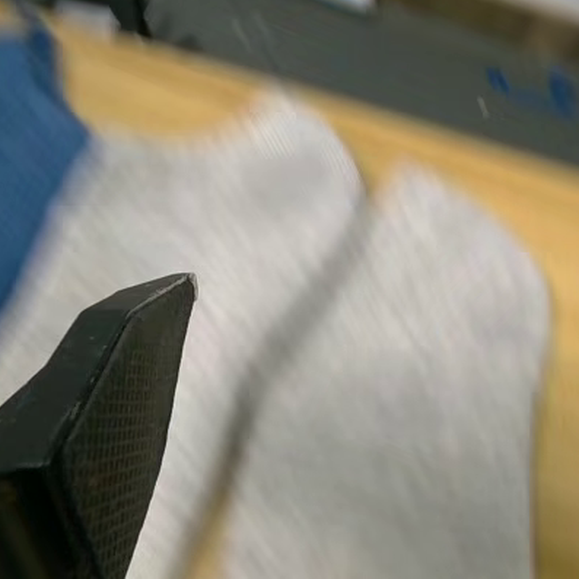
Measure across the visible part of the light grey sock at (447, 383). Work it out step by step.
Actual size ≈ 8.3 cm
Opposite edges: (283, 371), (536, 390)
Size in the image = √((536 − 283)² + (390 − 371)²) = 254 px
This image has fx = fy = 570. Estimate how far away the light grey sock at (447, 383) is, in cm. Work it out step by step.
Depth = focal length × actual size / size in the image = 570 × 8.3 / 254 = 18.6 cm
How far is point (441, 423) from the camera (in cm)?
18.4
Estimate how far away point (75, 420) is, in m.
0.06
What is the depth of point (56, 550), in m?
0.06
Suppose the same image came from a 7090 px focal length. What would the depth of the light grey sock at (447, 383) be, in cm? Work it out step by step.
Depth = focal length × actual size / size in the image = 7090 × 8.3 / 254 = 231.7 cm
